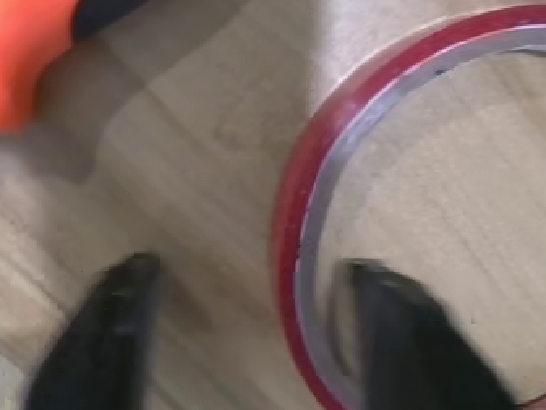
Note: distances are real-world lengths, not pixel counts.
The estimated distance from the spot at pixel [443, 8] to the spot at pixel [93, 371] is 86 millimetres.
As the crow flies, the spot at pixel [482, 149] to the spot at pixel [321, 154] is 33 millimetres.
The camera's distance to the spot at pixel [18, 256] comes out to 117 millimetres.
Comparing the spot at pixel [277, 221] with the spot at pixel [93, 371], the object at greater depth is the spot at pixel [277, 221].
